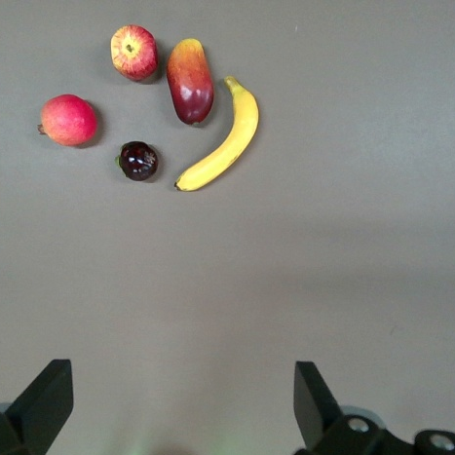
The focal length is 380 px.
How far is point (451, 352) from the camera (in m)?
0.665
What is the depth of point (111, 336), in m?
0.674
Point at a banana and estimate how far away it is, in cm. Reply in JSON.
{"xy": [205, 170], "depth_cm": 58.1}
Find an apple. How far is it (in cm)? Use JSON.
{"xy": [132, 43], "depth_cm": 52.9}
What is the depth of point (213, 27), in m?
0.581
